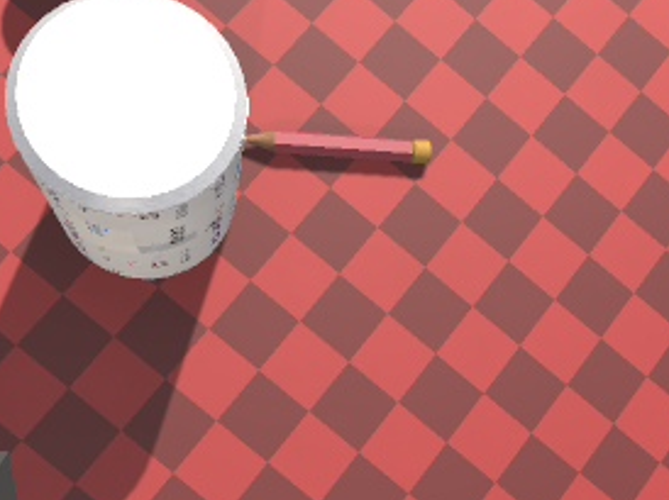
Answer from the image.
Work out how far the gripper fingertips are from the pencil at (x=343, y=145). Approximately 271 mm.
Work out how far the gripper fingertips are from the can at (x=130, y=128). Approximately 173 mm.
